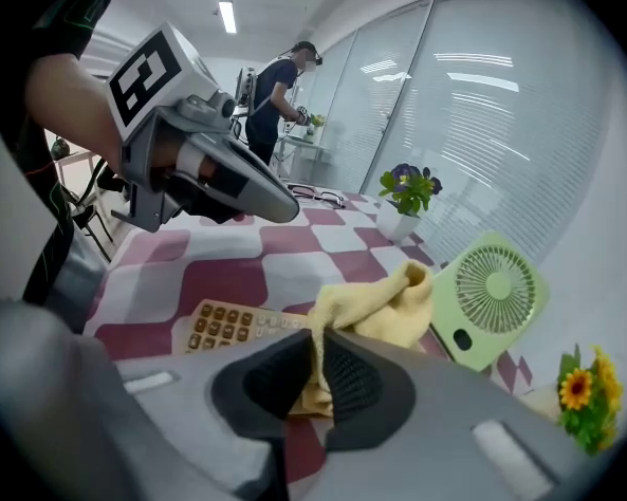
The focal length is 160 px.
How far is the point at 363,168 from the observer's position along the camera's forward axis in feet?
3.691

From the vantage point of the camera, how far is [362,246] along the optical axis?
0.265 meters

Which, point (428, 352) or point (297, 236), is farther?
point (297, 236)

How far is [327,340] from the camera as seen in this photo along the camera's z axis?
0.099m

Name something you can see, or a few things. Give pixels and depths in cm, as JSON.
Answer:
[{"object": "yellow cloth", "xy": [381, 299], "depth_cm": 11.1}, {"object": "checked tablecloth", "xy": [190, 272], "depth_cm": 14.2}, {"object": "calculator", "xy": [229, 326], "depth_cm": 11.6}]

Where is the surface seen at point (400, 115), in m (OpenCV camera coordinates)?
(0.536, -0.851, 0.748)

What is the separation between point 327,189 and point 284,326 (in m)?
0.393

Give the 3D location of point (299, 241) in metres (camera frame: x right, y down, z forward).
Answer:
(-0.020, -0.013, 0.230)

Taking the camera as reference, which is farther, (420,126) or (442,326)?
(420,126)

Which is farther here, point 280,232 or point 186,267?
point 280,232

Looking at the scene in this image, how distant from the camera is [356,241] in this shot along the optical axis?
27.3 centimetres

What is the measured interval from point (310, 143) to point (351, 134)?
480 mm

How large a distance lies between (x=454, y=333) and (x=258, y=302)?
0.221 m

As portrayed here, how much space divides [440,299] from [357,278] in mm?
111

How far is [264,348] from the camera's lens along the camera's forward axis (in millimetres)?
75

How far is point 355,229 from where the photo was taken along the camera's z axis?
0.306m

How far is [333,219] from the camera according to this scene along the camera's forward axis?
0.315 m

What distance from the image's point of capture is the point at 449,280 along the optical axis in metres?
0.165
